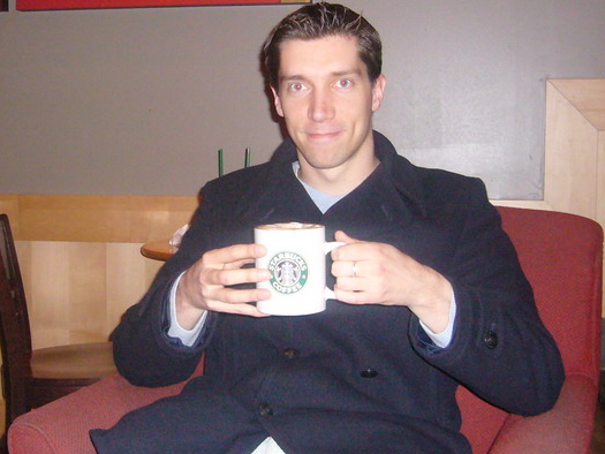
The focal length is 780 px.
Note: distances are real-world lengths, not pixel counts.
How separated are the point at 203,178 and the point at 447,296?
1803 mm

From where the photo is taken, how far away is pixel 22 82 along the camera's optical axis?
289cm

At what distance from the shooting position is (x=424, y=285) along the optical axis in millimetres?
1131

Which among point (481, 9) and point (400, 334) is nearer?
point (400, 334)

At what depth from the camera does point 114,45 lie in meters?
2.85

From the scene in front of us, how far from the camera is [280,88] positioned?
4.93ft

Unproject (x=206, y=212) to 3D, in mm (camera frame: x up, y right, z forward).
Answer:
(28, -192, 1550)

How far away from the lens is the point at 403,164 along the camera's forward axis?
4.98 ft

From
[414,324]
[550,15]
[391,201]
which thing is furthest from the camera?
[550,15]

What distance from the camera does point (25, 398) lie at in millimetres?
2083

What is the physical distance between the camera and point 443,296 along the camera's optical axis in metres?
1.15

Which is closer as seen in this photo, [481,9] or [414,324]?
[414,324]

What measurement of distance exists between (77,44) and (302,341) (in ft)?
6.37

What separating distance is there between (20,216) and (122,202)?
41cm

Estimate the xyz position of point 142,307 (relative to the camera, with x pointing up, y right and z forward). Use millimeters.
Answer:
(-143, -286, 1374)

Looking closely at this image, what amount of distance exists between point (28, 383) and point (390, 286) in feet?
4.46

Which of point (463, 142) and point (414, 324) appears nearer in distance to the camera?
point (414, 324)

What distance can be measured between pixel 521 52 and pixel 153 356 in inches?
74.2

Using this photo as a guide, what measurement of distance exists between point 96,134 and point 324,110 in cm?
168

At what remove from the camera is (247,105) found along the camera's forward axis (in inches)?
111

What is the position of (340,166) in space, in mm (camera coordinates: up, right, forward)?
(114, 70, 1483)

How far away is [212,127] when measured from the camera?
9.30ft

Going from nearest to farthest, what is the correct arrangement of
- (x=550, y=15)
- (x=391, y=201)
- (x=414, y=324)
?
(x=414, y=324), (x=391, y=201), (x=550, y=15)
